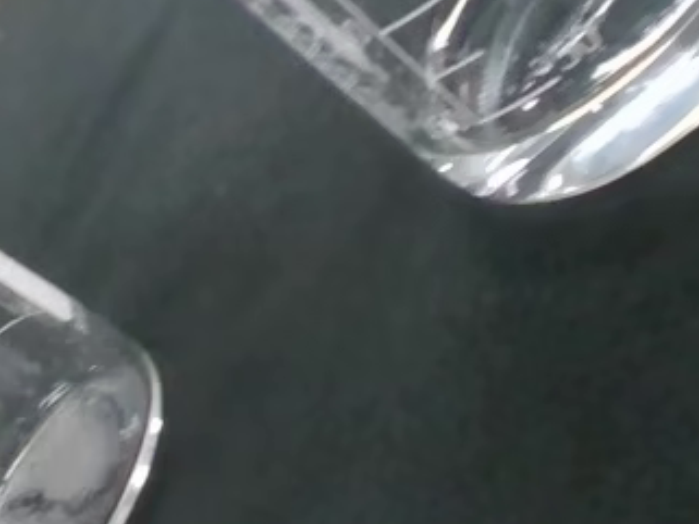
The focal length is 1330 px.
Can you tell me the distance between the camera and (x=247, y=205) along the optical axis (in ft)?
0.796

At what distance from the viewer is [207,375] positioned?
0.215 metres

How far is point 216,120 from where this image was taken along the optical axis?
27.8cm

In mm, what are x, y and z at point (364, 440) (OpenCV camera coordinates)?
(2, 23, 172)

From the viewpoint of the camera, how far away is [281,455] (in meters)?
0.184

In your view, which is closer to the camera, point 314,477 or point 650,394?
point 650,394

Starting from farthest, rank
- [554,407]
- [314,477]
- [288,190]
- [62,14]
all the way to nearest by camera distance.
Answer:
1. [62,14]
2. [288,190]
3. [314,477]
4. [554,407]

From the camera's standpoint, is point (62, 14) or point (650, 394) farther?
point (62, 14)

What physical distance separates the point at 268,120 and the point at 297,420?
0.286 ft

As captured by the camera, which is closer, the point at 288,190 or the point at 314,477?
the point at 314,477

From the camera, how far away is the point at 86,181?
0.319 meters

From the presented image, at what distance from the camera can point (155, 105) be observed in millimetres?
313

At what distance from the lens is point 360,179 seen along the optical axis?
216 millimetres

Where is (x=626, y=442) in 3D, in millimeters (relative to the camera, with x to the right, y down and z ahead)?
(29, 19, 138)

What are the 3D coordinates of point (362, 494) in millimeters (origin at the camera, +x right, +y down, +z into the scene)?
(2, 29, 165)

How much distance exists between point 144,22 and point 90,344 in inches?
6.48

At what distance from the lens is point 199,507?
192mm

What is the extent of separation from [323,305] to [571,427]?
0.063 meters

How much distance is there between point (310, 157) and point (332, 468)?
0.077 metres

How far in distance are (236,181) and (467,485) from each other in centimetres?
11.4

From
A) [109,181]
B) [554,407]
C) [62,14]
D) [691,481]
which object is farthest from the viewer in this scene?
[62,14]

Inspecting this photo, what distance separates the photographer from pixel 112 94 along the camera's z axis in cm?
34.3

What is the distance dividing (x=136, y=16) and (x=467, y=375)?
232 mm
